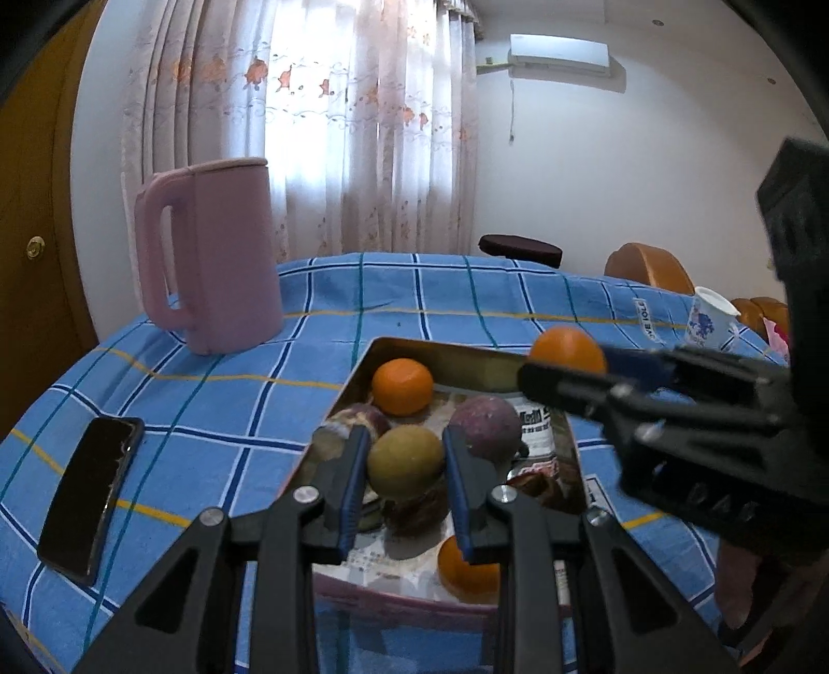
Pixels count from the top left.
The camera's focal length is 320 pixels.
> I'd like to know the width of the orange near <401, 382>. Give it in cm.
Around 4.7 cm across.
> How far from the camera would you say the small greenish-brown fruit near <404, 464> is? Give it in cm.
10.0 cm, roughly.
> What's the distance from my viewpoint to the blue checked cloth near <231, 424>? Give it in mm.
Somewhere near 219 mm.
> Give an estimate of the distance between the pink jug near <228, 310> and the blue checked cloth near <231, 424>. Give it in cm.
About 14.3 cm.
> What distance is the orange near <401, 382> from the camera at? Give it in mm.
The depth is 231 mm.
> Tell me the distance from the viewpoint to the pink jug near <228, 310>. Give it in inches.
It's roughly 11.9 in from the lens.
